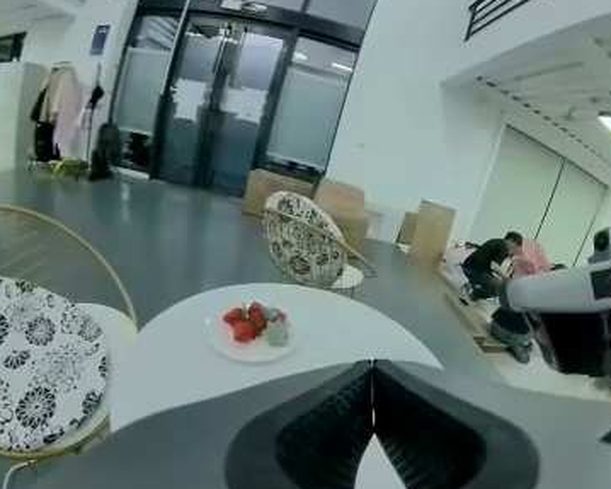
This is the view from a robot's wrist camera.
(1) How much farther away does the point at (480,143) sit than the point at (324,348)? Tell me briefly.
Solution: Approximately 8.5 feet.
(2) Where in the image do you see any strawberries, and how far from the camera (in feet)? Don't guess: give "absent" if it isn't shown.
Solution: (245,316), 1.3 feet
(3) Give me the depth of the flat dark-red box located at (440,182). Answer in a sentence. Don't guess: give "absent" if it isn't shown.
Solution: absent
